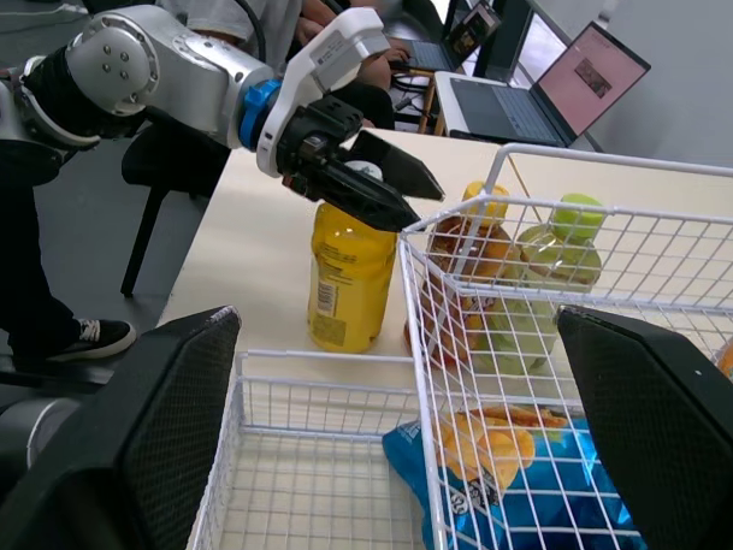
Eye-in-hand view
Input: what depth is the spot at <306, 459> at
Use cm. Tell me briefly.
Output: The camera is separated from the spot at <306, 459> by 32 cm.
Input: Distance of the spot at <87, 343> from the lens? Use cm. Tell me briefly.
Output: The z-distance from the camera to the spot at <87, 343> is 115 cm.
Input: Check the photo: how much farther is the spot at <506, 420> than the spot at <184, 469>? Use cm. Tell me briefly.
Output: Depth-wise, the spot at <506, 420> exceeds the spot at <184, 469> by 21 cm.
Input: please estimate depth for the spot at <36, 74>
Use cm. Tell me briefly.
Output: The camera sees the spot at <36, 74> at a depth of 31 cm.
